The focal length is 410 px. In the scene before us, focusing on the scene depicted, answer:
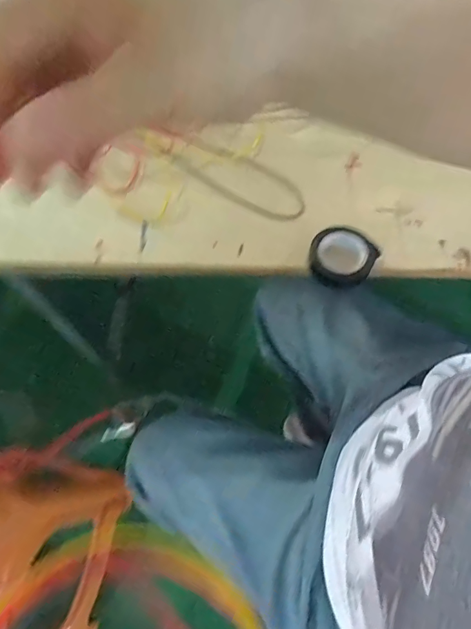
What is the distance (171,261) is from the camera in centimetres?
39.8

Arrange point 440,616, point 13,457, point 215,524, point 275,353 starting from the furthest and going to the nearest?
point 13,457 → point 275,353 → point 215,524 → point 440,616

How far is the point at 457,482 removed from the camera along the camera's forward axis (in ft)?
0.582

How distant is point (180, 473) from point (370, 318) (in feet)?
0.964

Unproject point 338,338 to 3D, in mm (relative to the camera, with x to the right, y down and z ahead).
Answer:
(133, 31, 530)

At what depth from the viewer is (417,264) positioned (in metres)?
0.402

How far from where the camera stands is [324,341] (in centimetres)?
53.6

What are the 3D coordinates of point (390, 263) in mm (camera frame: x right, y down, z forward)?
(155, -51, 409)

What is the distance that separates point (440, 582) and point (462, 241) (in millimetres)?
386

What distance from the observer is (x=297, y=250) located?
1.360ft

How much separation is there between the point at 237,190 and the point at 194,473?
320mm

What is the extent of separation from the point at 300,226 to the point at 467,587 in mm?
329

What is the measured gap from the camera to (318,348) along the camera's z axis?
0.543 meters

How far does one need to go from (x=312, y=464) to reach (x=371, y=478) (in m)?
0.188

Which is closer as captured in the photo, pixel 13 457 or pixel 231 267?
pixel 231 267

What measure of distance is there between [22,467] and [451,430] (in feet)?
2.496

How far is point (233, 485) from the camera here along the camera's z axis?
462 mm

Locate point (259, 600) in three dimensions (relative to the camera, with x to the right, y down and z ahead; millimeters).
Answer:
(24, 282, 404)

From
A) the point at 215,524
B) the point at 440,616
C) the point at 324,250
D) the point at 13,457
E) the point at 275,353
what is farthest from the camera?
the point at 13,457

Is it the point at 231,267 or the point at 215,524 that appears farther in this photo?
the point at 215,524

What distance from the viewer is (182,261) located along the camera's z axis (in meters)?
0.398

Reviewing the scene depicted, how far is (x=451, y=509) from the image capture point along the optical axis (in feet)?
0.574

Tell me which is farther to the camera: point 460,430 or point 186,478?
point 186,478
